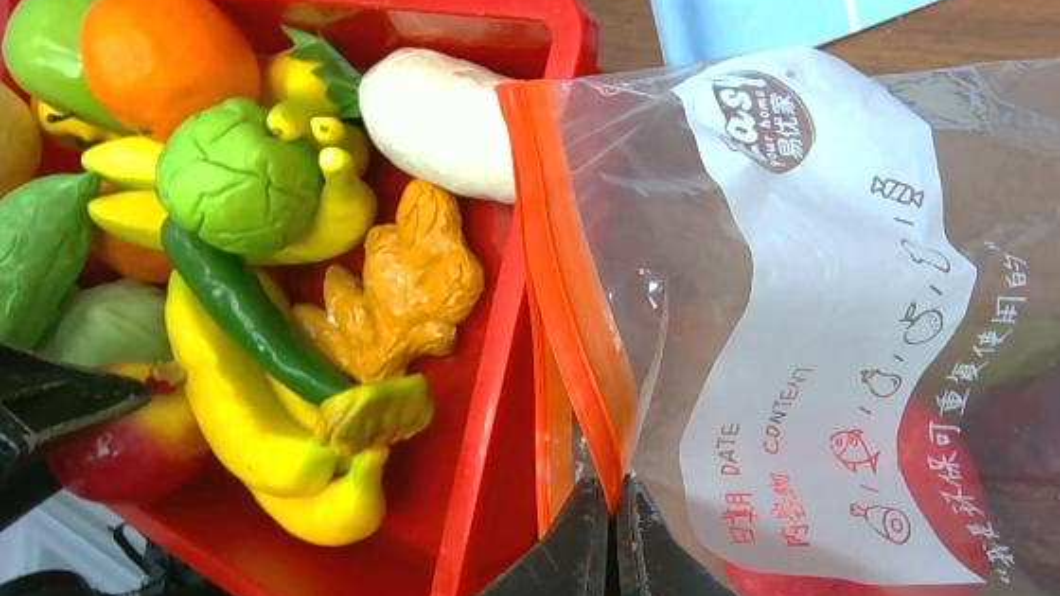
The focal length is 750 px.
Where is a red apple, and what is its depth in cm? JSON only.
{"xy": [137, 458], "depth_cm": 38.0}
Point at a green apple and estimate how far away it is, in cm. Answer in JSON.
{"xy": [44, 63], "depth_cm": 37.5}
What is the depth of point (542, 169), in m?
0.142
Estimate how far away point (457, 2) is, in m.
0.283
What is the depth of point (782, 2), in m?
0.297
